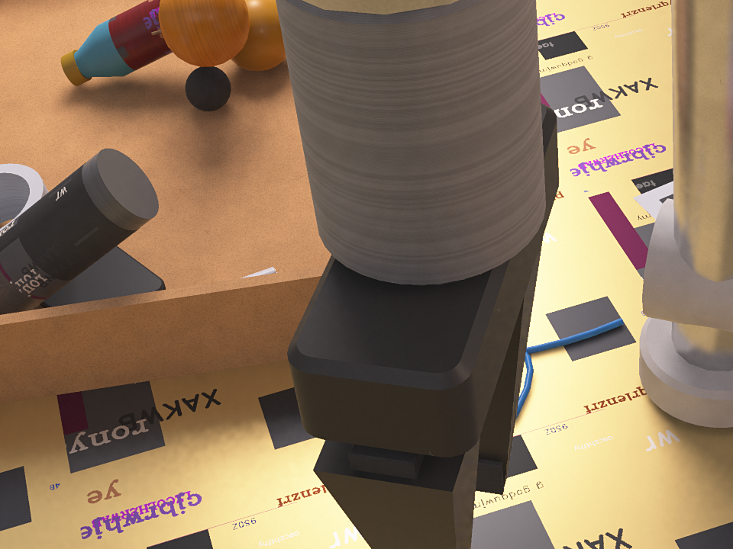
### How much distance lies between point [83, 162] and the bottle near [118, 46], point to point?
11.3 cm

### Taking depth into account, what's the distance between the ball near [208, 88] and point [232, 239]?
17.1 cm

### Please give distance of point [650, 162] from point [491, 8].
87.6 cm

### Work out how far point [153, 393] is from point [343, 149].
72.8 cm

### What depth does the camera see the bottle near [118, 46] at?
126.5 cm

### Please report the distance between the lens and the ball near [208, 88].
123.6 cm

